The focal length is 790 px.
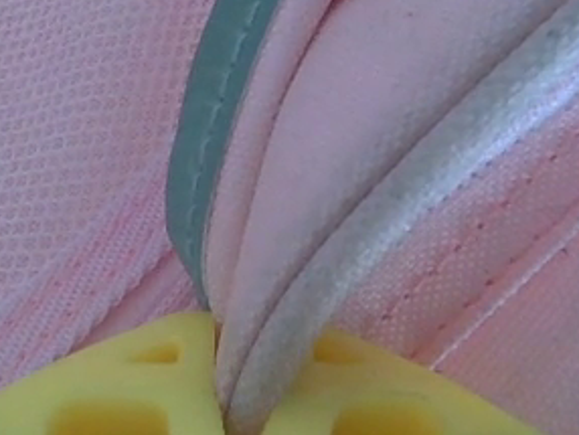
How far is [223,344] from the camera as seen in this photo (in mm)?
77

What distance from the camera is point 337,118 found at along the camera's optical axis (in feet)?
0.261

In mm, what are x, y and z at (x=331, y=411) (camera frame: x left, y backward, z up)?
(-4, -73, -17)

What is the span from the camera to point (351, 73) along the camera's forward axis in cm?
8.2

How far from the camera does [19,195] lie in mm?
122

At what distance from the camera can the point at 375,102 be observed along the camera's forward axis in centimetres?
7.8

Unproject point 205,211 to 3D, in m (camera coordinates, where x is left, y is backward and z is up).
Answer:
(0.009, -0.089, 0.001)

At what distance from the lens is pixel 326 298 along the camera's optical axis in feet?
0.242

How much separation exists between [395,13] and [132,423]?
0.159ft

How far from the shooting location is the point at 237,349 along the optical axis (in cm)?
7.5

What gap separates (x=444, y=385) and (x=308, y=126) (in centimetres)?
2.8

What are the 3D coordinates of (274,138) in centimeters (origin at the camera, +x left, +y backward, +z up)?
(0.2, -8.4, 0.8)

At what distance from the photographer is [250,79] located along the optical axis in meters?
0.086

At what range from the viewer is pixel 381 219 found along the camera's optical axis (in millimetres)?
73

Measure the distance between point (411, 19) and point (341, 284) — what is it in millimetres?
29

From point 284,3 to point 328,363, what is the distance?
0.038 metres
